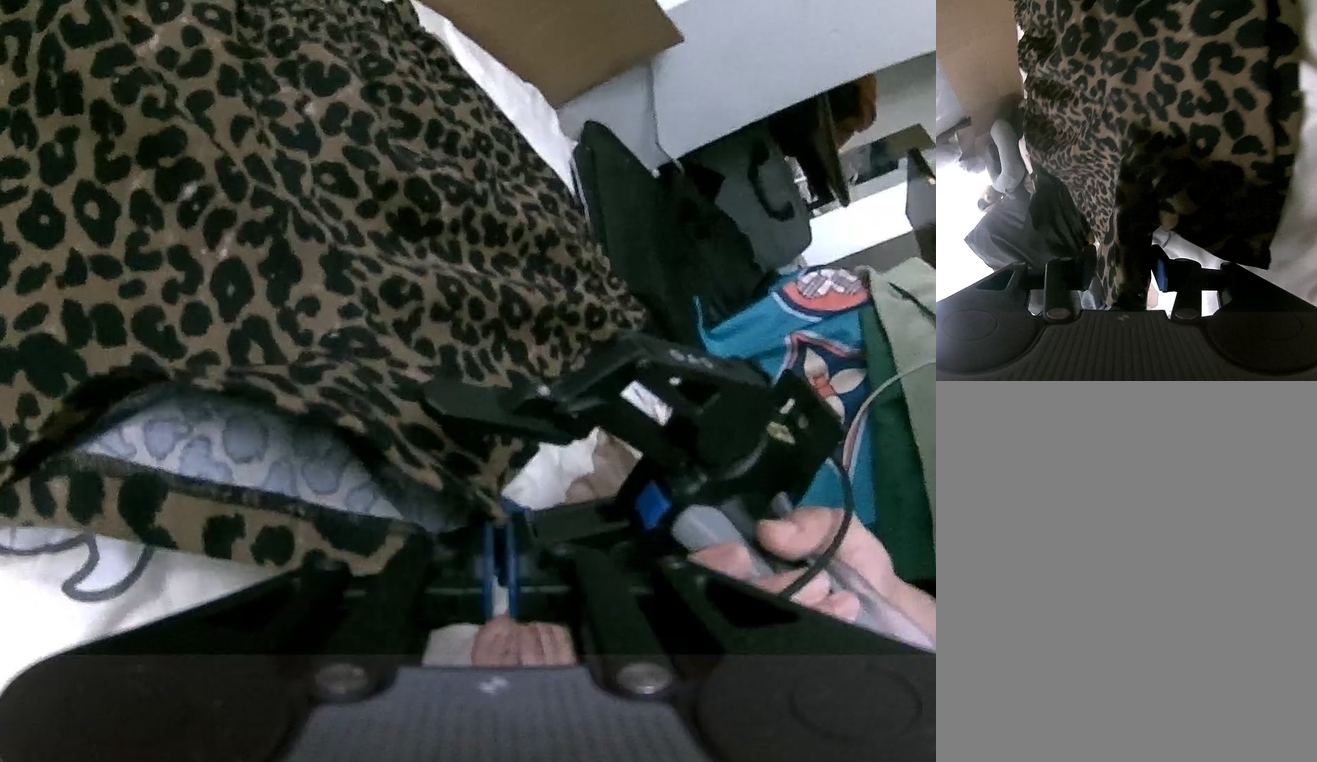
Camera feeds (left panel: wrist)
* **sensor-to-black bag at [659, 240] distance (centimetres):** 66.0
* **distant one of the spot at [244, 199], the spot at [771, 87]:** spot at [771, 87]
* **point-to-point distance the leopard-print garment at [255, 207]–the teal patterned garment at [797, 330] (centimetres):** 72.3
* **the teal patterned garment at [797, 330] depth from viewpoint (centimetres):** 64.7
* **depth margin the spot at [885, 532] over the leopard-print garment at [255, 207] (centimetres):** 27.9
* **depth to the spot at [665, 126] (centimetres):** 67.4
* **proximity winner the spot at [443, 169] vs the spot at [182, 313]:** spot at [182, 313]
